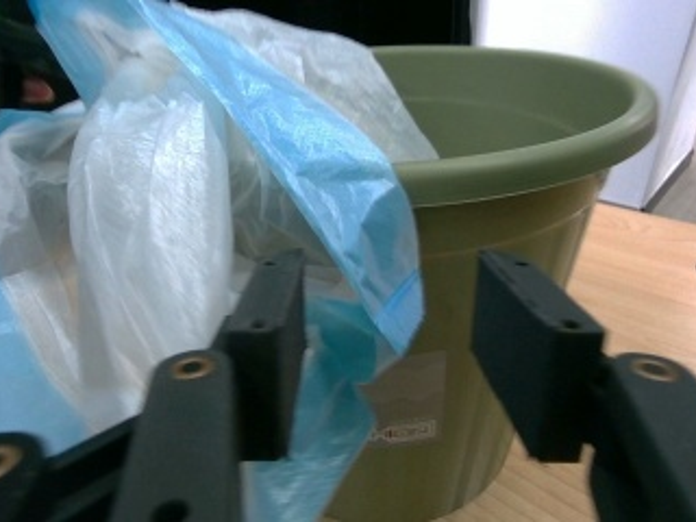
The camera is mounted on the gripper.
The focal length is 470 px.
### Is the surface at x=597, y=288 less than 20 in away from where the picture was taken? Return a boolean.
true

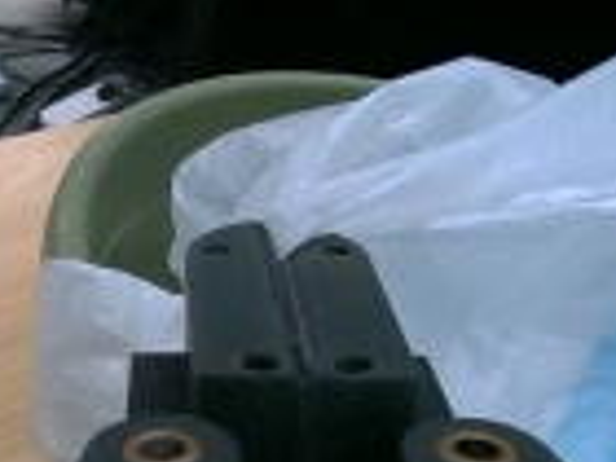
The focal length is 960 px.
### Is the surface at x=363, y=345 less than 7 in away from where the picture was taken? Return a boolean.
true

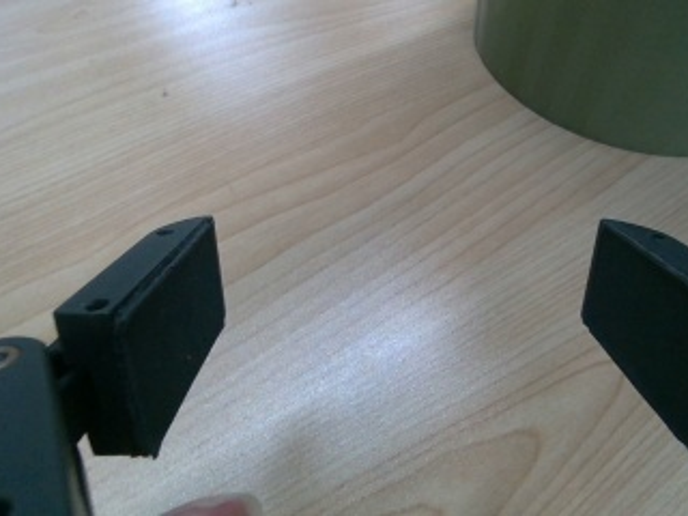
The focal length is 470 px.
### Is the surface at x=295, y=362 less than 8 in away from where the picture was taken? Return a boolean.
true

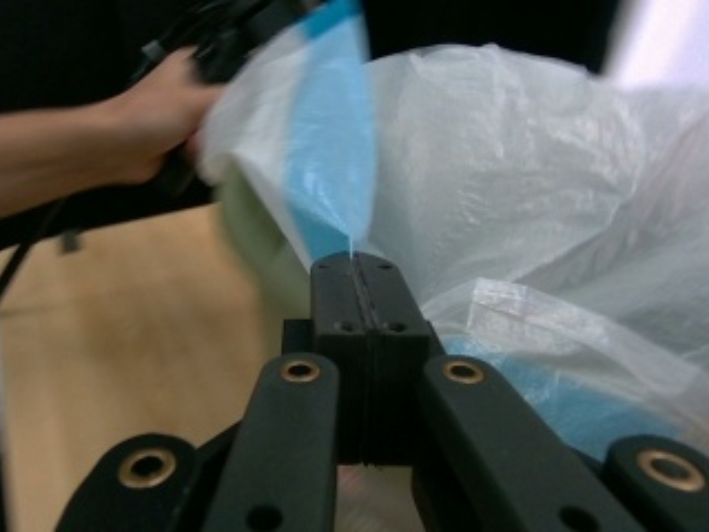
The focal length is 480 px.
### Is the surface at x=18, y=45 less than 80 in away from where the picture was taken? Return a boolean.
true

